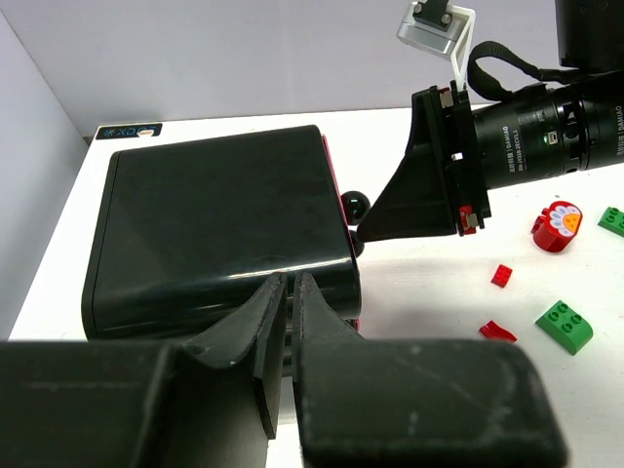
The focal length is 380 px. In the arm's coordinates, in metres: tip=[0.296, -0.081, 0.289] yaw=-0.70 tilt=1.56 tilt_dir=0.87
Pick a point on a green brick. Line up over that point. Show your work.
Green brick: pixel (565, 327)
Spot straight below the gripper: (301, 434)
Gap right in the image ≈ 0.276 m
Gap up in the image ≈ 0.096 m
Image right, in the arm's axes = (cos(yaw), sin(yaw)) = (cos(-0.70), sin(-0.70)) = (0.765, -0.644)
Image up, in the arm's axes = (-sin(yaw), cos(yaw)) = (0.644, 0.765)
Move = gap right × image right + gap up × image up = 0.276 × (0.765, -0.644) + 0.096 × (0.644, 0.765) = (0.273, -0.104) m
Goal = tip + move = (0.296, -0.081) + (0.273, -0.104) = (0.569, -0.185) m
Length of the move = √(0.273² + (-0.104)²) = 0.292 m
Lined up before moving (within 0.02 m)? 0.292 ≥ 0.02, so no
